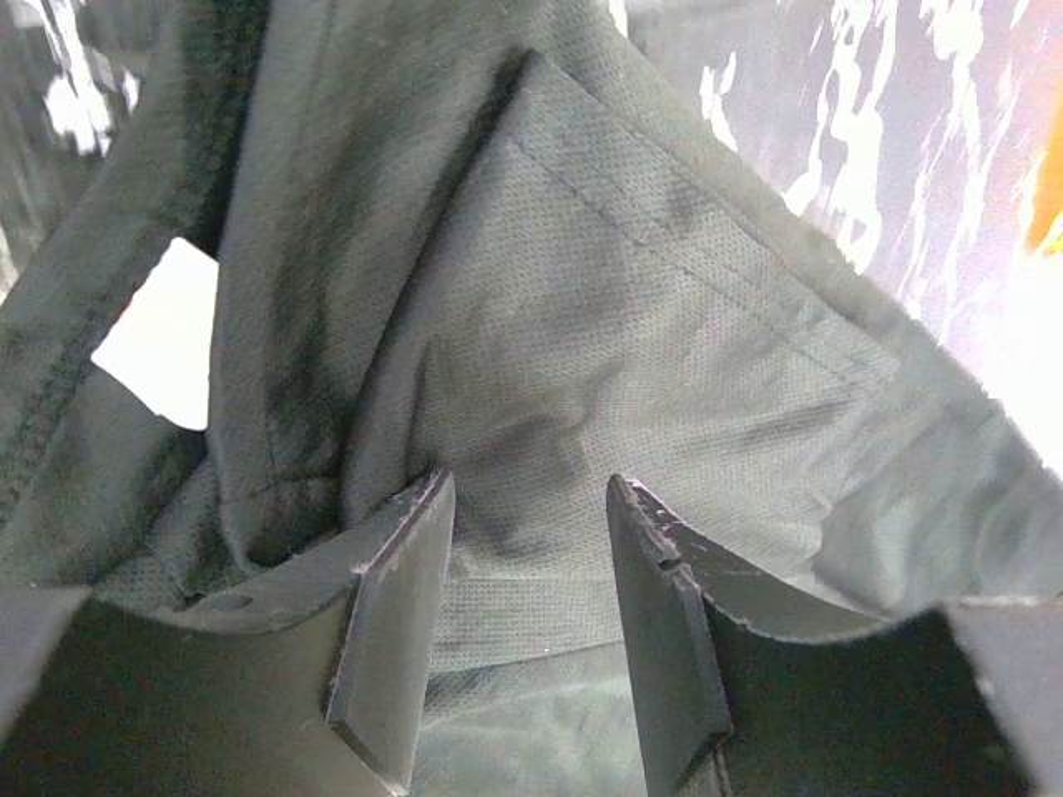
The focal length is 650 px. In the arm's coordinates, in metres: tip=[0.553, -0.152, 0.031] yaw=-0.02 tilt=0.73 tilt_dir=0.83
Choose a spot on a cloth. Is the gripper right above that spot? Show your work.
Cloth: pixel (504, 269)
Spot straight below the gripper: (522, 485)
Gap right in the image ≈ -0.004 m
Gap up in the image ≈ 0.050 m
Image right, in the arm's axes = (cos(yaw), sin(yaw)) = (cos(-0.02), sin(-0.02)) = (1.000, -0.020)
Image up, in the arm's axes = (-sin(yaw), cos(yaw)) = (0.020, 1.000)
Move = gap right × image right + gap up × image up = -0.004 × (1.000, -0.020) + 0.050 × (0.020, 1.000) = (-0.003, 0.050) m
Goal = tip + move = (0.553, -0.152) + (-0.003, 0.050) = (0.550, -0.102) m
Distance to move = √((-0.003)² + 0.050²) = 0.050 m
Lined up (within 0.02 m)? 0.050 ≥ 0.02, so no
